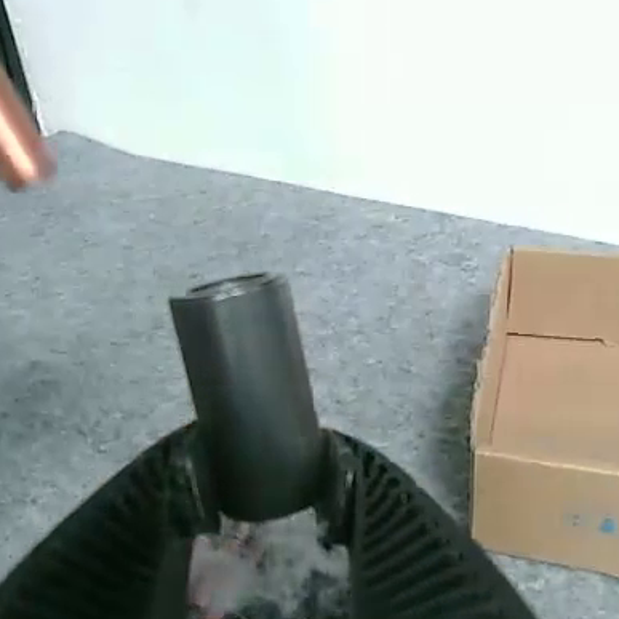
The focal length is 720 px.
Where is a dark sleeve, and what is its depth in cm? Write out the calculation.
Position in the image: (245, 387)
Opposite edges: (196, 412), (311, 384)
Size in the image = √((311 - 196)² + (412 - 384)²) = 118 px
True size ≈ 1.9 cm
Distance = focal length · true size / size in the image = 720 · 1.9 / 118 = 11.6 cm
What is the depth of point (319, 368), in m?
0.37
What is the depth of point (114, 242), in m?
0.52
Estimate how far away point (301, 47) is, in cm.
52.0
